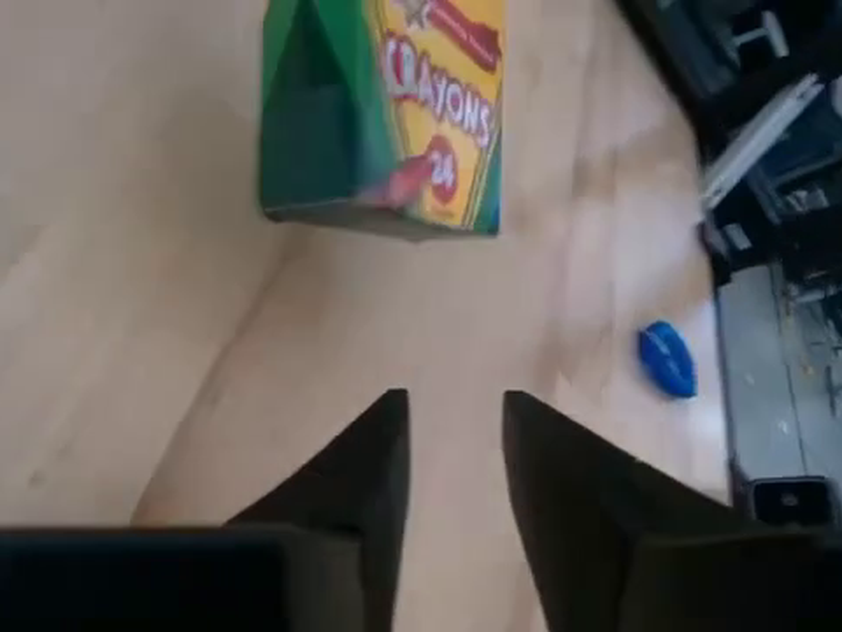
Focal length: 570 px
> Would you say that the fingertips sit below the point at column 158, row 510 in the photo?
no
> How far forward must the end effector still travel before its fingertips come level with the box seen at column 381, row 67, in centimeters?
2.8 cm
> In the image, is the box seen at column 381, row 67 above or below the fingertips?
above
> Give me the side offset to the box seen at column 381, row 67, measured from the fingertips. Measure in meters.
0.016 m to the left
